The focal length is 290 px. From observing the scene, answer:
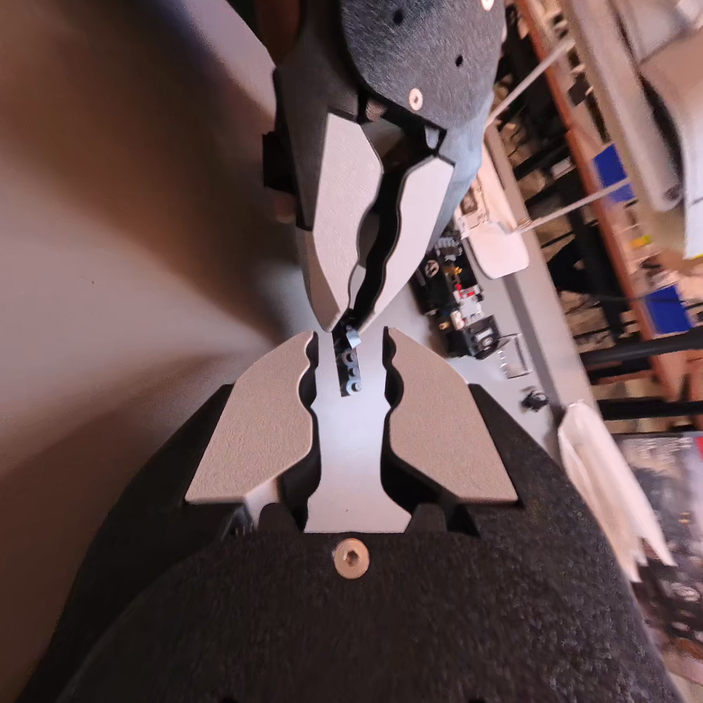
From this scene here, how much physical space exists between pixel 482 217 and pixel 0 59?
1.297 ft

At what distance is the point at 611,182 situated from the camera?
135.2cm

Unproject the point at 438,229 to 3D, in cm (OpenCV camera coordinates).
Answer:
(4.4, -6.3, 15.1)

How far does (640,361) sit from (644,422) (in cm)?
205.8

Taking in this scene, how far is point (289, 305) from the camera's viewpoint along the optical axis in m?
0.18

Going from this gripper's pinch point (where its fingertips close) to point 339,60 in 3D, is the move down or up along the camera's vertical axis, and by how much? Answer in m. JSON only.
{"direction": "up", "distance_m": 0.090}

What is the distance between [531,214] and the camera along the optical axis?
1.92m

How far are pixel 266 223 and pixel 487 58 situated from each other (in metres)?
0.13

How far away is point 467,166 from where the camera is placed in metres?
0.14

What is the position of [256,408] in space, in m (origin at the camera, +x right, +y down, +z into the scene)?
(-0.027, 0.016, 0.085)

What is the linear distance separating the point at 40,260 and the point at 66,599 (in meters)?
0.12

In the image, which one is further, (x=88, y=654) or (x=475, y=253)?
(x=475, y=253)

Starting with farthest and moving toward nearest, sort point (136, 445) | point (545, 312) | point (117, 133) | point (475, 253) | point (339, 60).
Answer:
point (545, 312) > point (475, 253) > point (117, 133) > point (136, 445) > point (339, 60)

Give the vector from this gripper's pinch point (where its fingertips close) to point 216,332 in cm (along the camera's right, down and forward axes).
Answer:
(-6.9, -0.2, 0.7)

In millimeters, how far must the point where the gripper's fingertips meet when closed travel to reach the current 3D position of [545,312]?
438

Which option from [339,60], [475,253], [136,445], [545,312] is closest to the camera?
[339,60]

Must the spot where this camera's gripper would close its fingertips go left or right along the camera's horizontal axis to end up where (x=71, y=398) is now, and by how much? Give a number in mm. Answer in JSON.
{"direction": "left", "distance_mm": 107}

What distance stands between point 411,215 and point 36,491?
18.1cm

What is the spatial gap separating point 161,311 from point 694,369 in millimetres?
2403

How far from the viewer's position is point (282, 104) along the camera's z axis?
99 mm

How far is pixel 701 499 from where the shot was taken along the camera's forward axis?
1.161 ft

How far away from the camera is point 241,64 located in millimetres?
206

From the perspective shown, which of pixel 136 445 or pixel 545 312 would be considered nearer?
pixel 136 445

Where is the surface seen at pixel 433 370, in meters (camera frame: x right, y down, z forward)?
(0.028, 0.007, 0.100)

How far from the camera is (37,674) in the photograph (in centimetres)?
4.1

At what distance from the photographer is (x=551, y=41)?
53.83 inches
